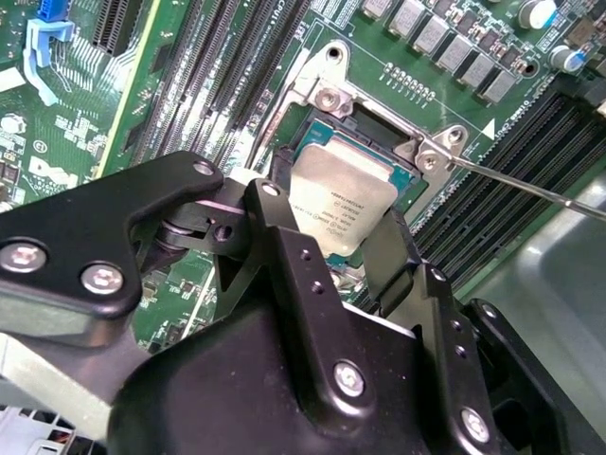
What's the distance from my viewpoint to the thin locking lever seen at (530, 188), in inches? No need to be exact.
4 inches.
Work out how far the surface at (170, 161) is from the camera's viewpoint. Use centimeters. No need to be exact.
10 centimeters.
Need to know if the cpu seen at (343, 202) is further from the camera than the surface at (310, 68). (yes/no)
Yes.
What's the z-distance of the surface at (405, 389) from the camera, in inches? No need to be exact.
3 inches.
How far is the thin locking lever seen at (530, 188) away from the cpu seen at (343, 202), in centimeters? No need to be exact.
7 centimeters.
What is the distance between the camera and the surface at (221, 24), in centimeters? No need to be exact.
12 centimeters.
